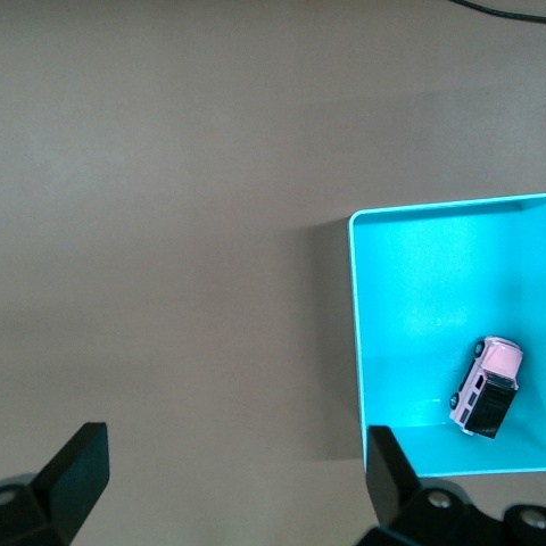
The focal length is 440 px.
1. What's the spatial distance between the teal bin near (448, 275) and the toy near (481, 400)?
A. 91 mm
B. 51 mm
C. 29 mm
D. 162 mm
D.
2. longest dimension the toy near (481, 400)
A. 61 mm
B. 577 mm
C. 273 mm
D. 129 mm
D.
3. Work out how far the toy near (481, 400) is from the camera's viewpoint.
A. 547 mm
B. 1016 mm
A.
